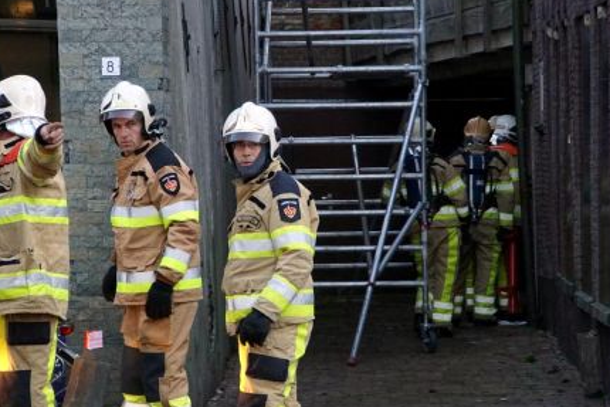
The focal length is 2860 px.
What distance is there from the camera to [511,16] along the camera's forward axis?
2835 centimetres

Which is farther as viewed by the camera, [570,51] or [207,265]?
[570,51]

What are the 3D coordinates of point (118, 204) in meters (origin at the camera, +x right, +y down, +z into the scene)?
(-0.92, 0.01, 14.08)

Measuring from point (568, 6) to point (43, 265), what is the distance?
398 inches

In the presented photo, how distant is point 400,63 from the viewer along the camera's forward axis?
31583 millimetres

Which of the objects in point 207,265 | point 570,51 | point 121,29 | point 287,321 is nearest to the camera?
point 287,321

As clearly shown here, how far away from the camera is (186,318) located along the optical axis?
14227 mm

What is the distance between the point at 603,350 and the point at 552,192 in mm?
6456

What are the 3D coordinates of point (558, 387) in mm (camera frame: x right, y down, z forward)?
(1811, 1319, 20445)

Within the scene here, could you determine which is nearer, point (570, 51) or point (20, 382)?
point (20, 382)

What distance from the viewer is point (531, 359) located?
2307cm

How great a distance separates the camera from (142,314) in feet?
46.2

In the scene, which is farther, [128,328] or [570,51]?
[570,51]

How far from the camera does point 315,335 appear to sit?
2673 cm

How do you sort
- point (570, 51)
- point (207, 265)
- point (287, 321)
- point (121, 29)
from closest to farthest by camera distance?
point (287, 321)
point (121, 29)
point (207, 265)
point (570, 51)

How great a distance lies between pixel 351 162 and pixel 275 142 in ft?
64.4

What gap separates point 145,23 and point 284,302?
349 centimetres

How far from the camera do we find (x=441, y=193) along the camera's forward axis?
1010 inches

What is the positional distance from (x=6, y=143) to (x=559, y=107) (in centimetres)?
1147

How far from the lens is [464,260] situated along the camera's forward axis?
27581mm

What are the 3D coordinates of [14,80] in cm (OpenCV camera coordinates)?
(-134, -57, 1325)

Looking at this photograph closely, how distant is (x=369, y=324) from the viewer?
27976 mm

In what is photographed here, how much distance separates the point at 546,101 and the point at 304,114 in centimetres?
736
